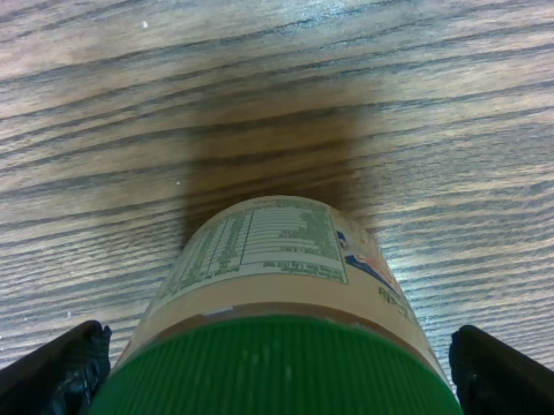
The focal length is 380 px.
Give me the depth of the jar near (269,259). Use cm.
7.4
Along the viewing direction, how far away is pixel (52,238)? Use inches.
4.7
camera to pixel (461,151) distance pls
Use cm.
10.9
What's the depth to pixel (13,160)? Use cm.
11.2
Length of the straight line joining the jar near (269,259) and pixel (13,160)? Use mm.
89
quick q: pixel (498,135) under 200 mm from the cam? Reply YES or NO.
YES
